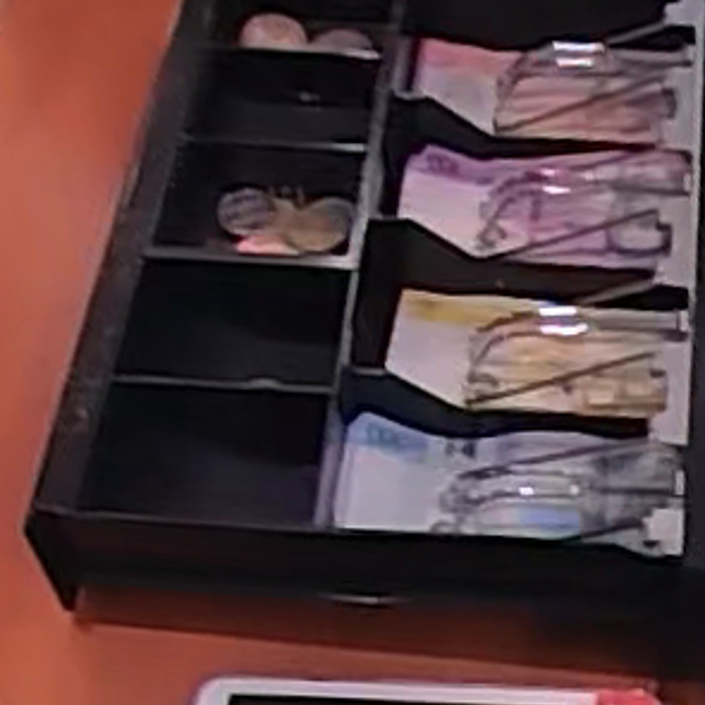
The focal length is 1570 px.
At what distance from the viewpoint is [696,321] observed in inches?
23.23

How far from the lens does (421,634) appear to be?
573 millimetres

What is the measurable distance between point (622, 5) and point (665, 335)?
17.6 cm

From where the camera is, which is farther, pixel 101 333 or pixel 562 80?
pixel 562 80

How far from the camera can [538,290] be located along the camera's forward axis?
637mm

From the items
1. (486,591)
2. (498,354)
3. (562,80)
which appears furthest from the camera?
(562,80)

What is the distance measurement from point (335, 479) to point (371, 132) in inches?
6.69

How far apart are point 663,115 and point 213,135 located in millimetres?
194

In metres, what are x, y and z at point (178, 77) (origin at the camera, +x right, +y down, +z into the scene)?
(-0.072, -0.115, 0.687)

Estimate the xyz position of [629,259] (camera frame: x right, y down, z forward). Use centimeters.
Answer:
(11.2, -3.8, 63.3)

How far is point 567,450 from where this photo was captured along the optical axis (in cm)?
58.1

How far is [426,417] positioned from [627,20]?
0.687 feet

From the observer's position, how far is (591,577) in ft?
1.745

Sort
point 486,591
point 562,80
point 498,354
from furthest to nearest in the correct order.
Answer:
1. point 562,80
2. point 498,354
3. point 486,591

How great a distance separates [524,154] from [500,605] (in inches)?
8.43

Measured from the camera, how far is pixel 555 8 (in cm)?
70.0

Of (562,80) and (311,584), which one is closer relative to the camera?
(311,584)

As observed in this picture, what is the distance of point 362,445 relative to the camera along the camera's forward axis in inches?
23.53

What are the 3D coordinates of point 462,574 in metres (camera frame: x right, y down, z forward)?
(0.038, 0.077, 0.542)

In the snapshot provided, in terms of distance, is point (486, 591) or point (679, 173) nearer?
point (486, 591)

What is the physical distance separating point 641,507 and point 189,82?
0.275 meters

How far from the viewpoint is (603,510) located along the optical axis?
1.839 ft

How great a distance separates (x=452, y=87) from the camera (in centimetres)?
72.8
